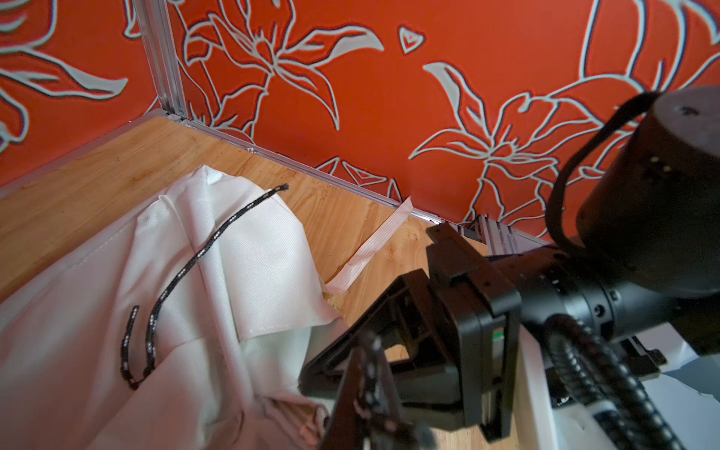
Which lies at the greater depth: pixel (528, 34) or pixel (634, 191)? pixel (528, 34)
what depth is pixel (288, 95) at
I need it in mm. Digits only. 502
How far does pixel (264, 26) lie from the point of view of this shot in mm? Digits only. 436
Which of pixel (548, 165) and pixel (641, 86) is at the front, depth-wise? pixel (641, 86)
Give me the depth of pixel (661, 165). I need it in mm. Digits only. 93
